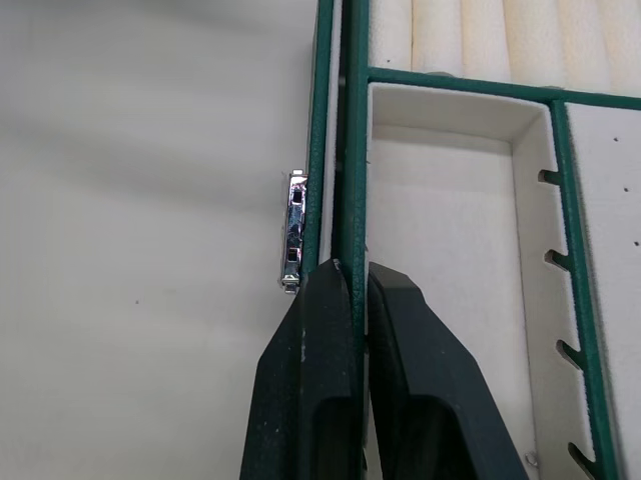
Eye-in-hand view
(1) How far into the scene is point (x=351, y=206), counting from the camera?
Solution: 9.3 cm
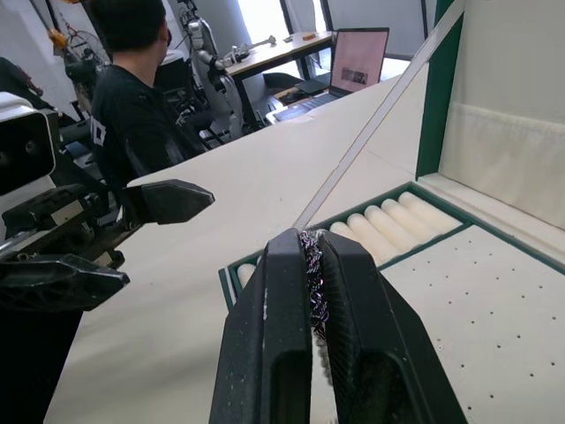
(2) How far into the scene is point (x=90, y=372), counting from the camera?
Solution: 28.8 cm
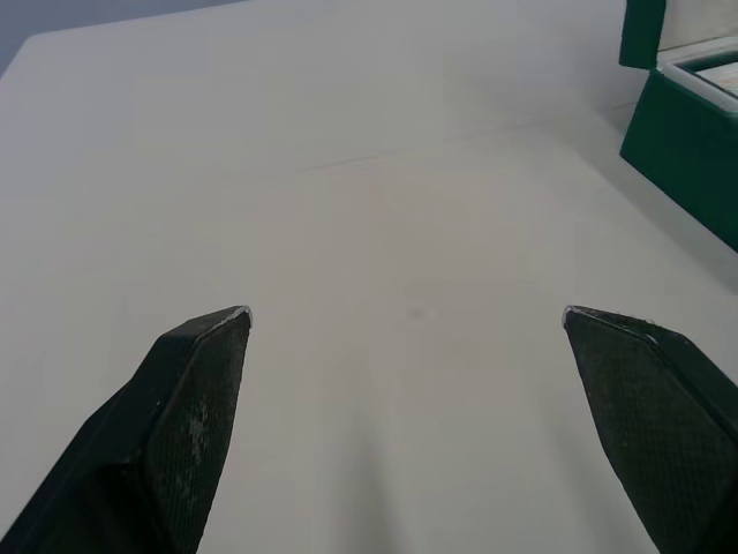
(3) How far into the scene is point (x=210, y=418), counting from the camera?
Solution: 7.5 cm
